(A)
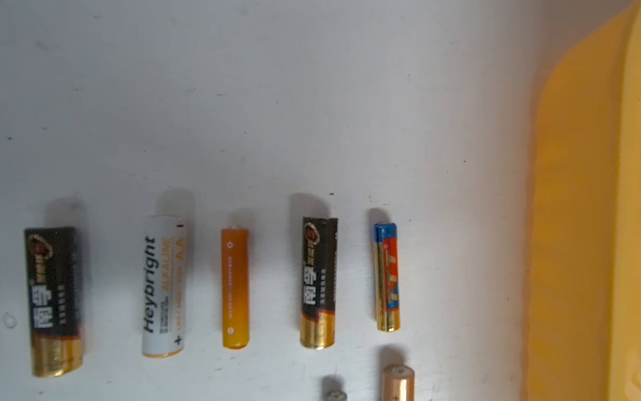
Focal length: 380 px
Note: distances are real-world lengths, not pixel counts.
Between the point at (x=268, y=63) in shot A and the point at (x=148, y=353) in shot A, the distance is 11.2 cm.
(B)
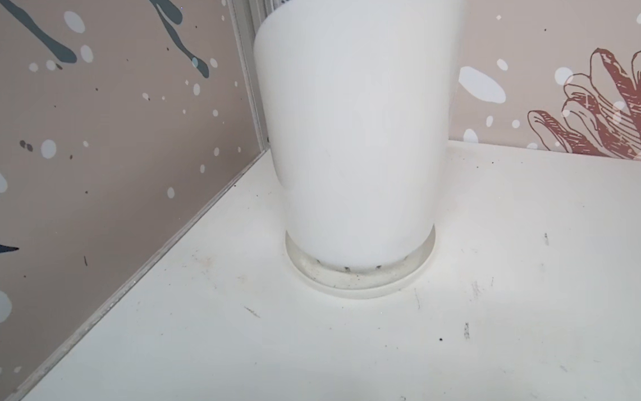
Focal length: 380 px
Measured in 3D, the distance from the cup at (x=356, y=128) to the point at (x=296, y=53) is 4.5 cm.
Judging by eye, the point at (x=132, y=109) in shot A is 16.0 cm from the camera.
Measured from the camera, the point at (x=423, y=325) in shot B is 23.6 cm away.
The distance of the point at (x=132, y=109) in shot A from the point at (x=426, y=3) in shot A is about 12.6 cm.
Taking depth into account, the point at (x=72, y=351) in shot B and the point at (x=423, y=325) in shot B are 22.4 cm apart.
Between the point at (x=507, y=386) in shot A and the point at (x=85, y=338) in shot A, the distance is 17.9 cm.
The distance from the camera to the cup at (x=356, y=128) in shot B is 20.4 cm.
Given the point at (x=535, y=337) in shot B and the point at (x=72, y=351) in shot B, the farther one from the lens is the point at (x=72, y=351) in shot B.
